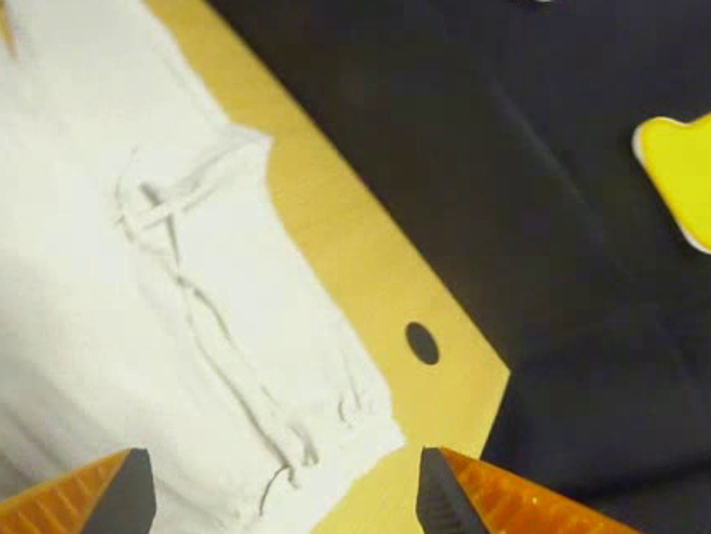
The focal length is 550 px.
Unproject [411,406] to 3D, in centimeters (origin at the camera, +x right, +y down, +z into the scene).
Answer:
(5.5, 14.9, 48.6)

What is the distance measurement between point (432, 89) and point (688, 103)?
0.922 feet

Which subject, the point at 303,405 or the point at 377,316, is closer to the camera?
the point at 303,405

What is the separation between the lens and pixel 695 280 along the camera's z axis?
0.50 m

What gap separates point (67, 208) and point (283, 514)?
0.894 ft

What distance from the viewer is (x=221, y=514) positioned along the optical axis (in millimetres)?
278

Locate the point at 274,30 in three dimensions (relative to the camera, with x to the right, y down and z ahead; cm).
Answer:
(-9.7, -34.3, 61.4)

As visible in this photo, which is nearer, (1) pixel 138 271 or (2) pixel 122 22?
(1) pixel 138 271

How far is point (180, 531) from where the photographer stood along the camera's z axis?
0.25m

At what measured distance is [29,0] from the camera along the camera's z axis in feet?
1.27

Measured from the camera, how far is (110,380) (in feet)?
0.91

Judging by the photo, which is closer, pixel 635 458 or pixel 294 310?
pixel 294 310

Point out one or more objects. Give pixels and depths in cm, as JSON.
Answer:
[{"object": "waist", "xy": [286, 514], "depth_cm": 30.9}]

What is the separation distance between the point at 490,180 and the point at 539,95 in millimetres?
124

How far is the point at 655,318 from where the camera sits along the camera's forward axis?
1.798 ft

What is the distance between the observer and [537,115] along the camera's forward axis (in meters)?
0.51

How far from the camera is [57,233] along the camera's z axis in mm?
303

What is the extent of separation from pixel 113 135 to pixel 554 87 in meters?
0.42
